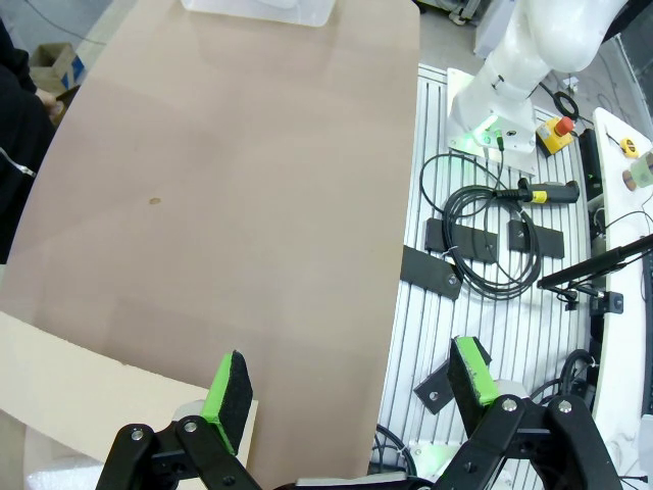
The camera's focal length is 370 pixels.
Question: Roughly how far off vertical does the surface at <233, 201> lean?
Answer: 90°

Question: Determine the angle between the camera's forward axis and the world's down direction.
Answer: 17°

